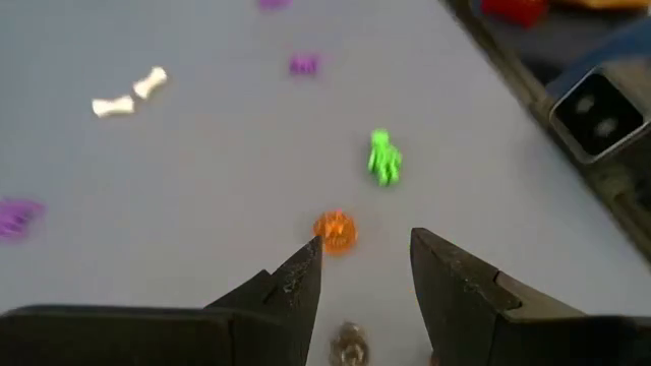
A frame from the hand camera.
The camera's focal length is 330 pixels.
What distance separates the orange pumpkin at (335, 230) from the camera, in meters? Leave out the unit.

0.176

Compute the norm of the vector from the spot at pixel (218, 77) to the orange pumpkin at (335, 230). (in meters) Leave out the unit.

0.149

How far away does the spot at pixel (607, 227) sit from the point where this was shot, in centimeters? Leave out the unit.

19.0

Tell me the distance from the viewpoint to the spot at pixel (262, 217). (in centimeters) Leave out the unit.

18.9

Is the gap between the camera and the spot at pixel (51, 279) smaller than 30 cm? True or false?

True

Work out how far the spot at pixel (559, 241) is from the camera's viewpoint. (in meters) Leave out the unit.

0.185

